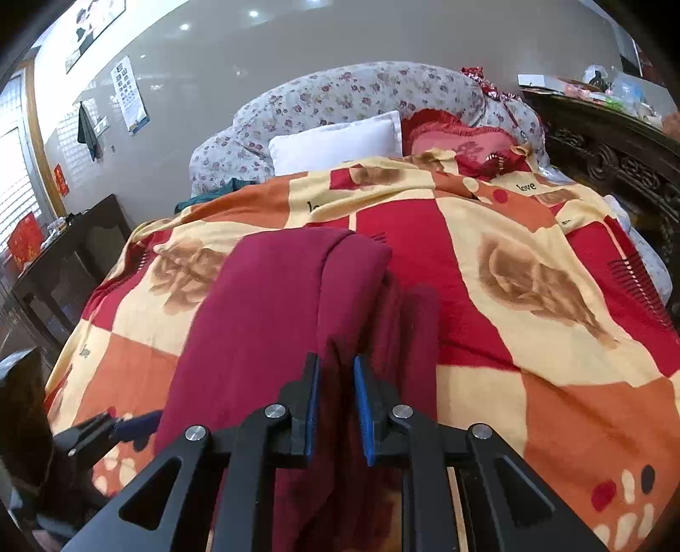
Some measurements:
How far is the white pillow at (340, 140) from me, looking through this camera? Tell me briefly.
Roughly 640 mm from the viewpoint.
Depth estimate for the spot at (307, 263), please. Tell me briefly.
Its depth is about 179 mm.
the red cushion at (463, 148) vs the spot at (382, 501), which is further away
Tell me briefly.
Farther: the red cushion at (463, 148)
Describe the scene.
A gripper with two dark jaws is in front of a folded maroon cloth lying on a bed with a patchwork-patterned cover. Pillows rest against a floral headboard at the back. Dark furniture stands on both sides, and papers hang on the shiny grey wall.
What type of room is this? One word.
Bedroom
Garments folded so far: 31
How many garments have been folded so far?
31 garments have been folded so far.
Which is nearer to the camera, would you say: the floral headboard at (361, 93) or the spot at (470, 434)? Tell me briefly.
The spot at (470, 434) is the nearer one.
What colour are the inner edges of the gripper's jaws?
The inner edges of the jaws are blue.
